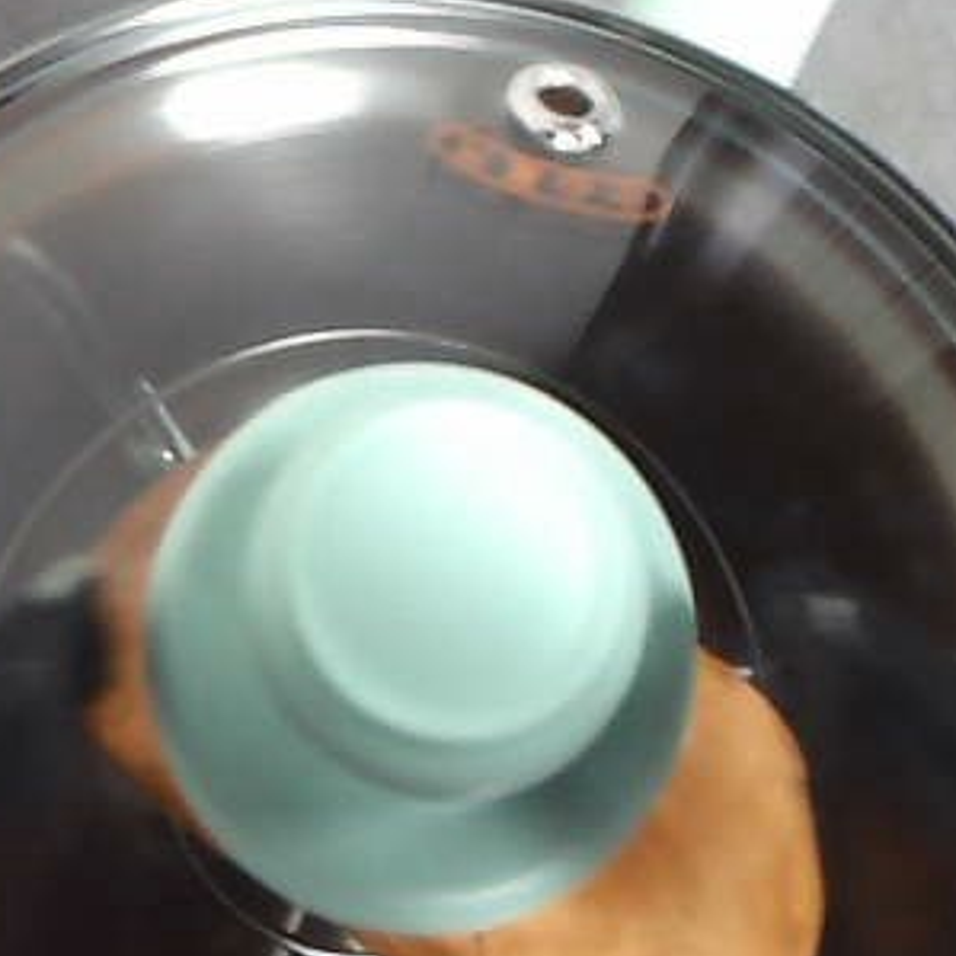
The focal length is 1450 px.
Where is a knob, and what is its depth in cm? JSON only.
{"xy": [417, 631], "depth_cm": 10.7}
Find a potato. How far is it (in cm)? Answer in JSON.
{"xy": [676, 893], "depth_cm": 12.8}
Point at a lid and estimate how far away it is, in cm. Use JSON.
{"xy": [350, 458], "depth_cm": 11.1}
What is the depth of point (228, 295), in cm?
17.6
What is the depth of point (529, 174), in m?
0.18
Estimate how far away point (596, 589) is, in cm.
11.1
